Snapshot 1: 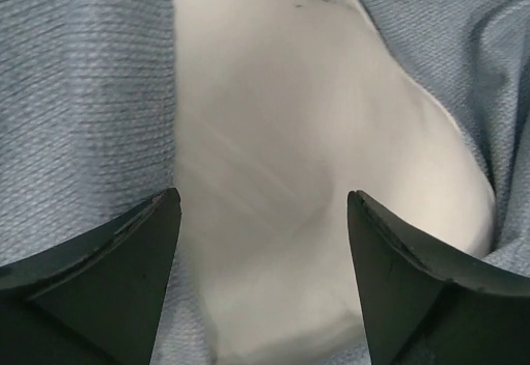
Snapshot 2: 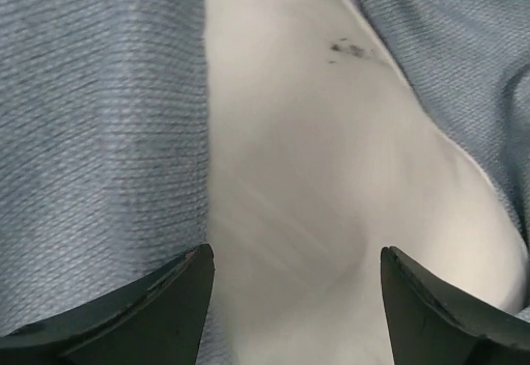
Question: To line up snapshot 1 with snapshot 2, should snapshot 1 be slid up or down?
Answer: down

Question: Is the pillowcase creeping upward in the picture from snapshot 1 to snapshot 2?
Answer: no

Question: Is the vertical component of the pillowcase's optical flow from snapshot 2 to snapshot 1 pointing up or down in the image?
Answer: up

